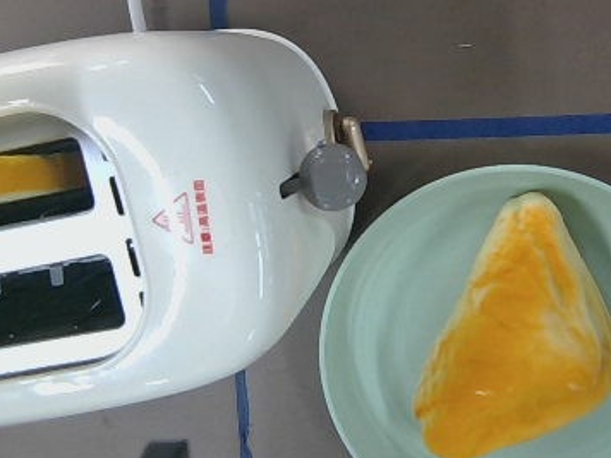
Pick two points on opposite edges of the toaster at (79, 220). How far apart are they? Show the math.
Actual size ~ 12.5 cm
Edge pixels: (52, 45), (108, 406)
Size in the image = sqrt((108 - 52)**2 + (406 - 45)**2) = 365 px
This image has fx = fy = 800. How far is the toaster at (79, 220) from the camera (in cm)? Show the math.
Distance = focal length * actual size / size in the image = 800 * 12.5 / 365 = 27.4 cm
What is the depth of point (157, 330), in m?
0.27
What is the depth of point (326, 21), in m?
0.41
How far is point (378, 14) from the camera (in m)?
0.41
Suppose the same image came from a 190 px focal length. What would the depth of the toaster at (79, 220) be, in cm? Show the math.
Distance = focal length * actual size / size in the image = 190 * 12.5 / 365 = 6.5 cm
